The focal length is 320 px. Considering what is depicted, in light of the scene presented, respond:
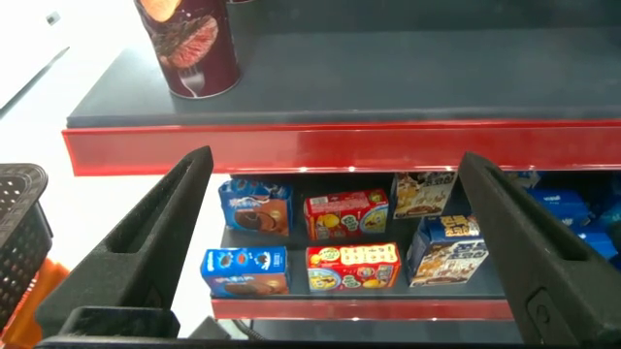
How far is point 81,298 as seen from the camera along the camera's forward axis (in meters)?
0.066

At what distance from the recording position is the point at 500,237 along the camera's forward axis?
3.84 inches

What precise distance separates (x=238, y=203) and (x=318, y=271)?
0.624 ft

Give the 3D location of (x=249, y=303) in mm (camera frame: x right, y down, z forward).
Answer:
(-99, 206, 516)

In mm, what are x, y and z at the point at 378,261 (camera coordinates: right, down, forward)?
(104, 126, 479)

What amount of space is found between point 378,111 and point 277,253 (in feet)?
1.040

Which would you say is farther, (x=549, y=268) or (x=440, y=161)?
(x=440, y=161)

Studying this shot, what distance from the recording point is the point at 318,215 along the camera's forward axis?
0.538 m

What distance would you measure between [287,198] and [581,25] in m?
0.441

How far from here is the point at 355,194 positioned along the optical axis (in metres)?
0.554

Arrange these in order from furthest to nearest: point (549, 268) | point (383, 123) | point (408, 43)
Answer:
point (408, 43), point (383, 123), point (549, 268)

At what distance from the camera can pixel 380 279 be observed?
1.662 feet

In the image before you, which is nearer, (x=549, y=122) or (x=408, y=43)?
(x=549, y=122)

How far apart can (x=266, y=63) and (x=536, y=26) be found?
289 mm

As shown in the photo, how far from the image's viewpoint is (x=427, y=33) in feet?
1.059

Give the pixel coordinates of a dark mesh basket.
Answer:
(19, 223)

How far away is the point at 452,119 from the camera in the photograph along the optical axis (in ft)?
0.799

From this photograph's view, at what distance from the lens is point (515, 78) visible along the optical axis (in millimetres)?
270
